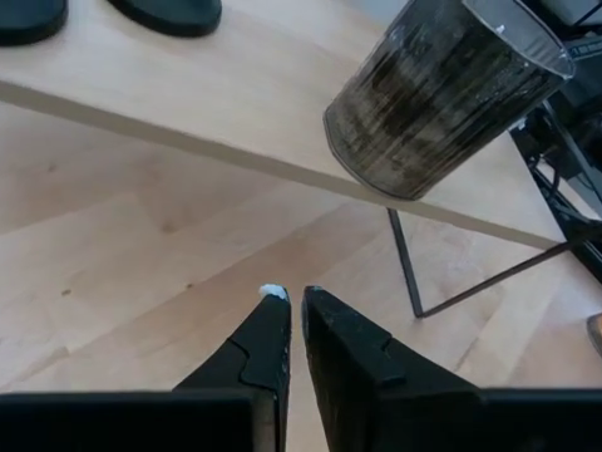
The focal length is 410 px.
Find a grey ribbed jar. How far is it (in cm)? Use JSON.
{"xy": [468, 62], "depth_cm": 16.3}
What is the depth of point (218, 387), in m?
0.06
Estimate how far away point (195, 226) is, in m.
0.33
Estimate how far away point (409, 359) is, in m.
0.07
